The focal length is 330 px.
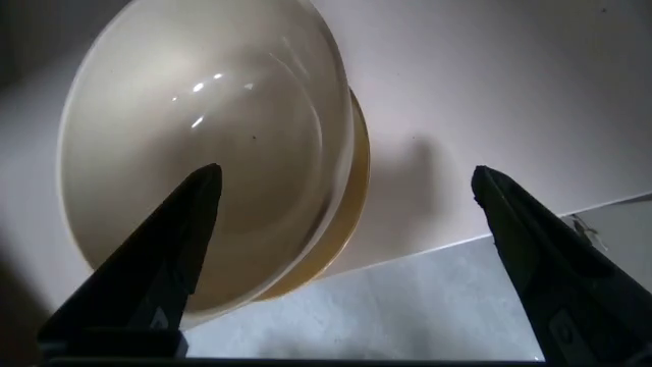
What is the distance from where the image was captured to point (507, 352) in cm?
49.6

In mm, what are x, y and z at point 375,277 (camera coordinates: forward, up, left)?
(567, -161, -89)

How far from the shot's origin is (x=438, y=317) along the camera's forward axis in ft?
1.73

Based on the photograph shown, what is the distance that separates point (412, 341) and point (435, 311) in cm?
6.2

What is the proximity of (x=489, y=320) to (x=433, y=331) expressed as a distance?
0.281 ft

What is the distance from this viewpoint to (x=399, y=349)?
541 mm

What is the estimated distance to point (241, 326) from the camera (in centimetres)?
63.9

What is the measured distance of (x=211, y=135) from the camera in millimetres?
180

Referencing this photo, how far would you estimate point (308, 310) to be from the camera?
0.60 metres

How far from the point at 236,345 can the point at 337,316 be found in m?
0.21

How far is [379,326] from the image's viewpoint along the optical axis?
0.56 meters

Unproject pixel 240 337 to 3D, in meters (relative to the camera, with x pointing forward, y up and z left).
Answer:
(0.638, -0.298, 0.158)

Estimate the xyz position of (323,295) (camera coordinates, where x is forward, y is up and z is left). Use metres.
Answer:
(0.593, -0.200, 0.000)

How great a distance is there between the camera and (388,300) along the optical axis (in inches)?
21.87

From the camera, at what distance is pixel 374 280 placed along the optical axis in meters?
0.57
